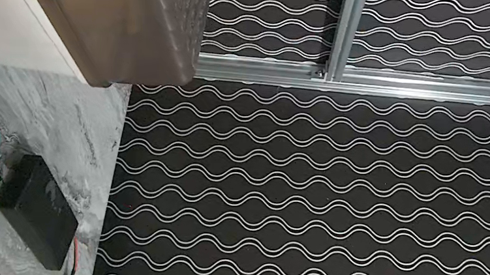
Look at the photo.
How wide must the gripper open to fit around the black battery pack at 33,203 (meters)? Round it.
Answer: 0.07 meters
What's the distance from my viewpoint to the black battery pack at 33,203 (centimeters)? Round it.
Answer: 49 centimeters
